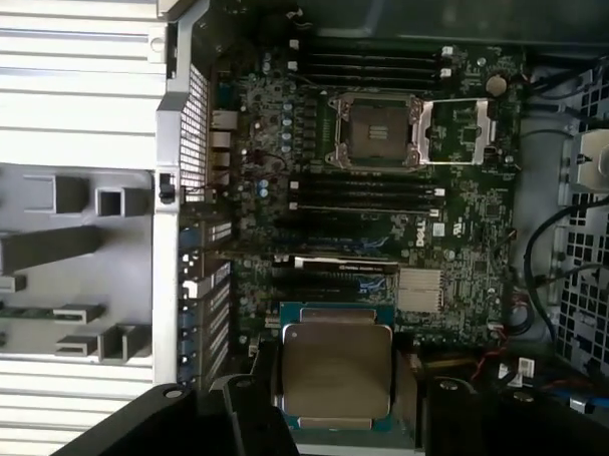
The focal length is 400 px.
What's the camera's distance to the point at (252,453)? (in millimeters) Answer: 79 mm
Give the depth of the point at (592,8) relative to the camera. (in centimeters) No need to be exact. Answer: 32 cm
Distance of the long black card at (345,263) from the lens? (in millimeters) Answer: 338 mm
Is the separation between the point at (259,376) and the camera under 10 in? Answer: Yes
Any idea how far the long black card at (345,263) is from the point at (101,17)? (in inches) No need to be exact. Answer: 14 in
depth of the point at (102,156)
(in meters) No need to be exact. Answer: 0.43 m
